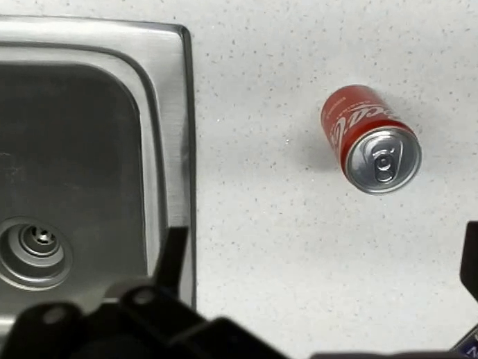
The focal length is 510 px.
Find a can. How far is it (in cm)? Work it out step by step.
Pixel: (376, 145)
Endpoints: (341, 166), (394, 114)
Apparent span = sqrt((394 - 341)^2 + (166 - 114)^2) = 74 px
Real span: about 5.6 cm
Distance from the camera = focal length * real span / apparent span = 510 * 5.6 / 74 = 38.6 cm
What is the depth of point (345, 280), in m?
0.551
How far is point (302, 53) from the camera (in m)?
0.434
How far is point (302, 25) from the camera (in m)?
0.423
